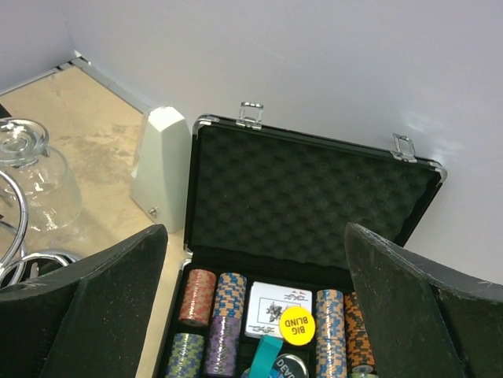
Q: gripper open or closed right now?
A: The gripper is open, with a wide gap between its fingers.
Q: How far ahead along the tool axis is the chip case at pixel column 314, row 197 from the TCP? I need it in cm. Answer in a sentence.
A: I'd say 17.0 centimeters.
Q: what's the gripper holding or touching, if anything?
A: It doesn't appear to be holding anything.
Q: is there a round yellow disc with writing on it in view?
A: Yes, it reads BIG BLIND.
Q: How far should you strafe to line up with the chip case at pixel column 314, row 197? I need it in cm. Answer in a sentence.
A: It comes to 7.4 centimeters right.
